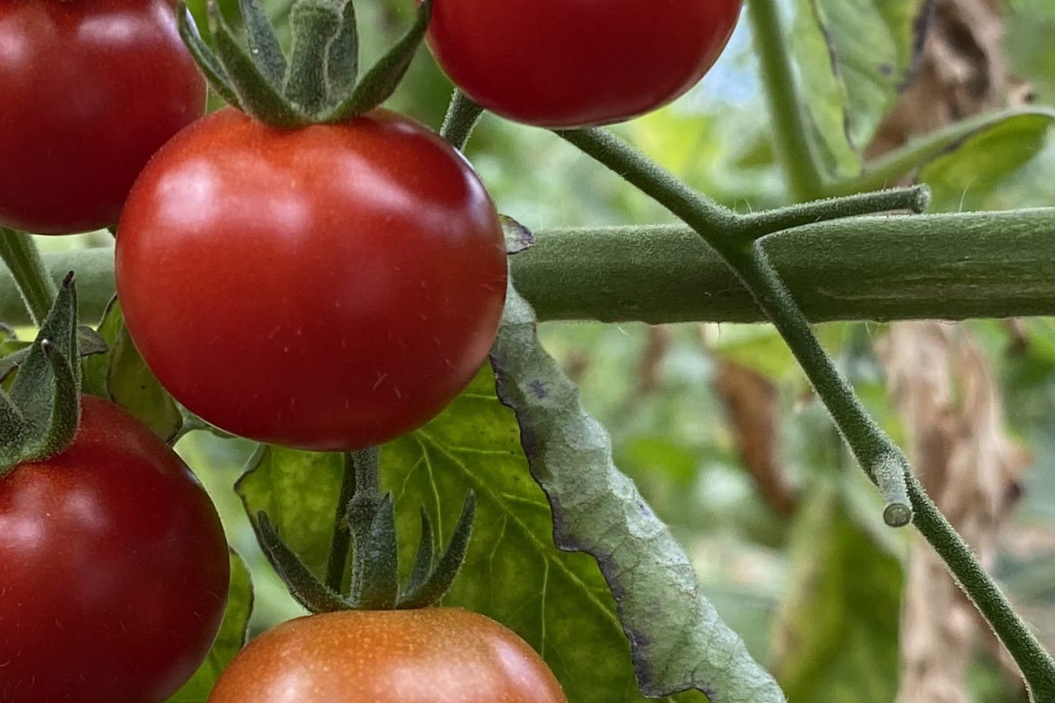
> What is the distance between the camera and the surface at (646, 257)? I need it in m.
Approximately 0.310 meters
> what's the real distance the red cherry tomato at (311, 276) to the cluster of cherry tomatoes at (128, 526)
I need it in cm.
Approximately 3.0 centimeters
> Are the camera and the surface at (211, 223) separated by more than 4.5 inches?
Yes
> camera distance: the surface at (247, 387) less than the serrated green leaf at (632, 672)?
Yes
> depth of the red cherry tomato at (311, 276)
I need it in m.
Approximately 0.227 meters
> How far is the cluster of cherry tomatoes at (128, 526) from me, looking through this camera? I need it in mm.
Approximately 243 millimeters
